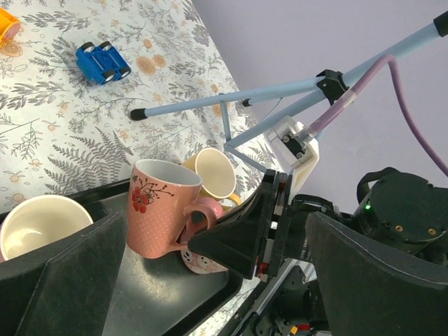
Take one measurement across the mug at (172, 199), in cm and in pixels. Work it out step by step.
Real size ≈ 10.4 cm
Edges: (171, 251), (173, 163)
Size in the image = √((173 - 171)² + (251 - 163)²) = 88 px
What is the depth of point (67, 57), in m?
0.478
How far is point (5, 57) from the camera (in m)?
0.414
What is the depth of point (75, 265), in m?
0.095
